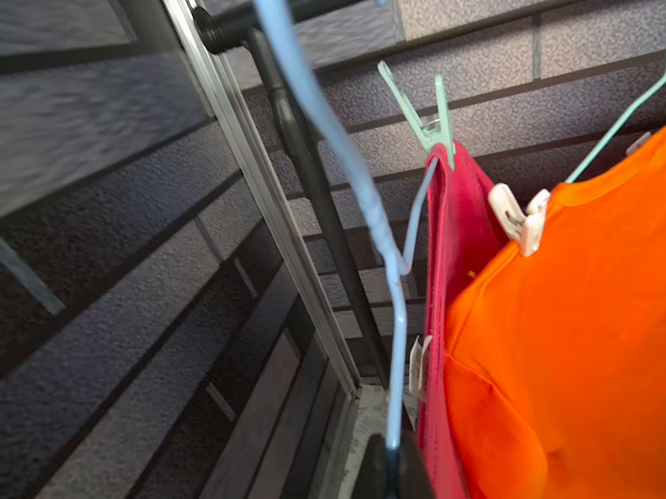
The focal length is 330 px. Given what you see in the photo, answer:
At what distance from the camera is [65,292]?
0.34m

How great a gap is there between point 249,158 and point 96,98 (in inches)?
8.40

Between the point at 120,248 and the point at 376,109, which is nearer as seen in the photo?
the point at 120,248

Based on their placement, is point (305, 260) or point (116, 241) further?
point (305, 260)

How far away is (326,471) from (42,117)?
0.71 meters

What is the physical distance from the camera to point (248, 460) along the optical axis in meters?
0.52

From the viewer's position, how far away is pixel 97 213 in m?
0.37

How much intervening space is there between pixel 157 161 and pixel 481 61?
1.416 feet

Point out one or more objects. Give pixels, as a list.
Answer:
- mint clothespin (444,128)
- light-blue wire hanger (371,211)

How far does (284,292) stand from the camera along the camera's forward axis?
2.149ft

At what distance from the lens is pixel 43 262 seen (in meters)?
0.33

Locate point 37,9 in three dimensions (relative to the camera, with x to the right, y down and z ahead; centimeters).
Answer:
(-25.6, -20.0, 35.0)

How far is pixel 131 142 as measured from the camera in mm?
413

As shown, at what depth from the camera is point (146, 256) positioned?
0.41 meters

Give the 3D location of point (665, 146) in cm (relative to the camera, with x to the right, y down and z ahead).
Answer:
(22.8, -6.7, 19.5)

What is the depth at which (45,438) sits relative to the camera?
1.019 feet

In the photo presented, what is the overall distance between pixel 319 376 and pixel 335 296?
0.17 metres

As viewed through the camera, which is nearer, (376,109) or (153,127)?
(153,127)
